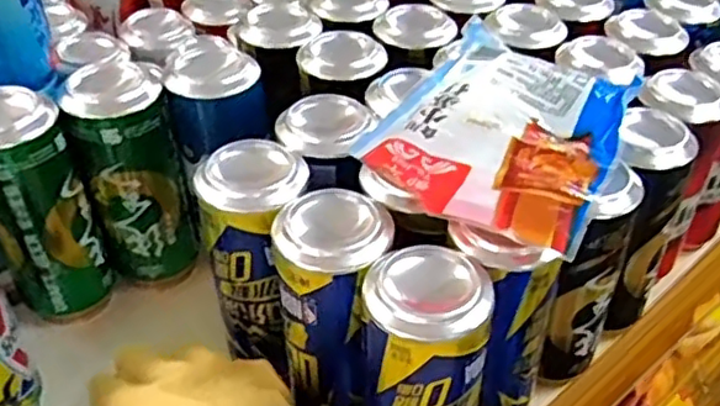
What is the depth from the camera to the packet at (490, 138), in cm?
43.2
